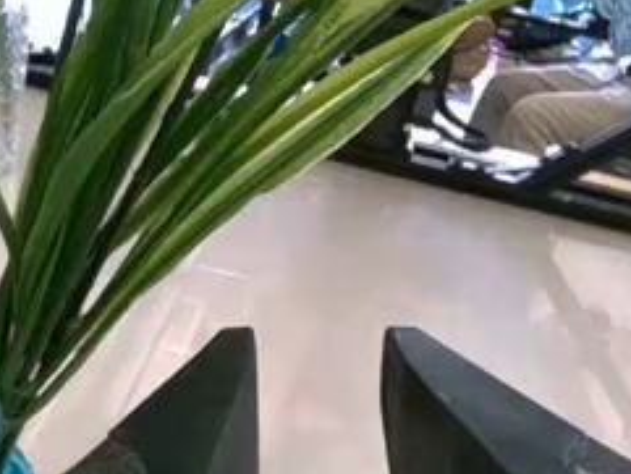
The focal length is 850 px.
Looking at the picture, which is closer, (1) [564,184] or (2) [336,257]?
(2) [336,257]

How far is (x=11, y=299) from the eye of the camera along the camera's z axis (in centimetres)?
14.4

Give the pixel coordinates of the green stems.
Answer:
(53, 137)

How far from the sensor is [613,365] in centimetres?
53.7

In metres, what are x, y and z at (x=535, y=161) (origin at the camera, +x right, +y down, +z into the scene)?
(0.197, -0.069, 0.785)

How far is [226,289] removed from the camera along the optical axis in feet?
1.697

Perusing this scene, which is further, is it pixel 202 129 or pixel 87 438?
pixel 87 438

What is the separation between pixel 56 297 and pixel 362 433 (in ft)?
0.970

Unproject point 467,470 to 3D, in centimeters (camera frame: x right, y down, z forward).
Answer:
(1.3, 2.1, 7.8)

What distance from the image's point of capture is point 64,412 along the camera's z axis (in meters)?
0.379

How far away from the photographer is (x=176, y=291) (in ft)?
1.642

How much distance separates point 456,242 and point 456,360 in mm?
569

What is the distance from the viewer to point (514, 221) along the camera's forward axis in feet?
2.391

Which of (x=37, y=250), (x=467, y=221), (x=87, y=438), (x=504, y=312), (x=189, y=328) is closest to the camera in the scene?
(x=37, y=250)

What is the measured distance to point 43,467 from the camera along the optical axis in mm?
344

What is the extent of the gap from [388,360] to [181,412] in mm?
31

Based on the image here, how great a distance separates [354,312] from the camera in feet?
1.724

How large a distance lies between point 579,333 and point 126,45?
486mm
